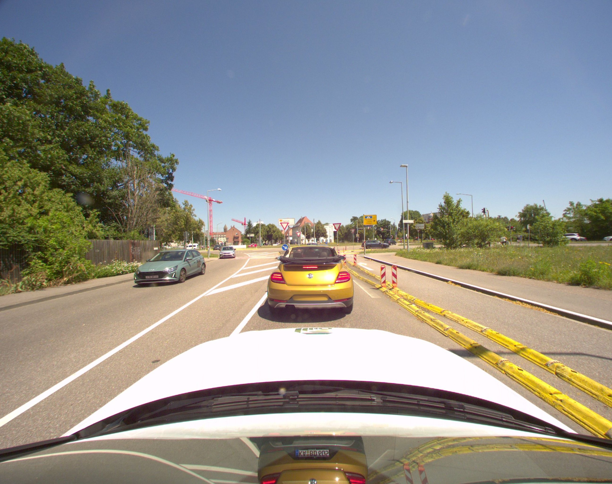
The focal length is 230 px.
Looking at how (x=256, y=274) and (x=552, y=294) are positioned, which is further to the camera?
(x=256, y=274)

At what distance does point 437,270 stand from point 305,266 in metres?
8.22

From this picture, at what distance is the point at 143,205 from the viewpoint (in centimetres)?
1720

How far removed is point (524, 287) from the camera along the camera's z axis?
6468mm

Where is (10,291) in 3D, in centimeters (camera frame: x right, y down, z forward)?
(-1080, 179, 825)

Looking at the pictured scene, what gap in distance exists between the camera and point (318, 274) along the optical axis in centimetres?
448

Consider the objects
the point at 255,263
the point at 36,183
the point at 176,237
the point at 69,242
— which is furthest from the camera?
the point at 176,237

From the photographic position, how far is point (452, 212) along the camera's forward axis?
23125 mm

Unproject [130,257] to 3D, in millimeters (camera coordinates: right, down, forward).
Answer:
(-11958, 1097, 15240)

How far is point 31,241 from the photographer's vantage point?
9194mm

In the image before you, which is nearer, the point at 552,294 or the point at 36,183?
the point at 552,294

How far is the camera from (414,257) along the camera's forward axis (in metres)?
16.4

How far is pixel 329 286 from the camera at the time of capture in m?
4.33

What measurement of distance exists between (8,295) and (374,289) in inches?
490

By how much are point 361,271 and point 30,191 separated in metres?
17.1

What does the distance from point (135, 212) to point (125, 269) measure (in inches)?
246

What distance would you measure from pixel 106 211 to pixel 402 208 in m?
32.2

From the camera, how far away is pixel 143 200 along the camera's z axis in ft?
58.0

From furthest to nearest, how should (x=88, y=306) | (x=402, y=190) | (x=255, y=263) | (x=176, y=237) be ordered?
(x=176, y=237)
(x=402, y=190)
(x=255, y=263)
(x=88, y=306)

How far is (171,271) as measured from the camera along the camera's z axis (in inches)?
387

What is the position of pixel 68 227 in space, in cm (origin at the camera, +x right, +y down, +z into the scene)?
(-1281, -68, 1211)

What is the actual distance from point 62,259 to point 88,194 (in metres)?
9.22

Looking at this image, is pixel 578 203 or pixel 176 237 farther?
pixel 578 203
